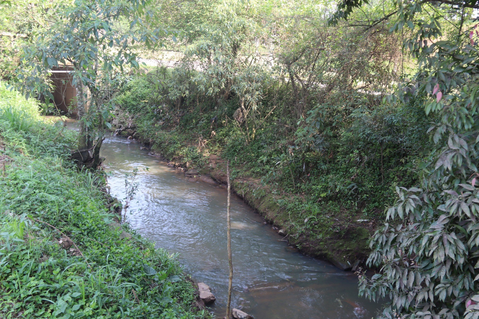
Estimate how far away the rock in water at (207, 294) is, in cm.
443.8
